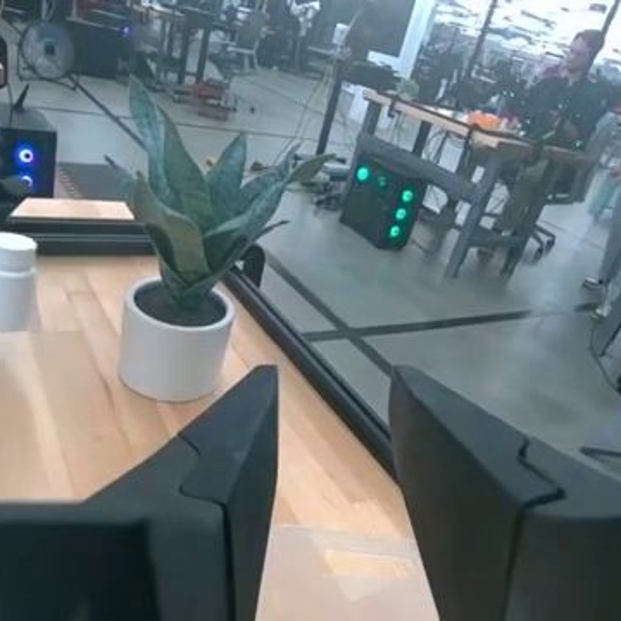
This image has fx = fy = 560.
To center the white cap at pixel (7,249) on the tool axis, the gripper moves 21.7 cm left and 4.9 cm down.
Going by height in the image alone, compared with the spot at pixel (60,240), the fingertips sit lower.
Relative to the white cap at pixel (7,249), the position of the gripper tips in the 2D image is lower.
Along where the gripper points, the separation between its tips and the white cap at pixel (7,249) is 31.3 cm.
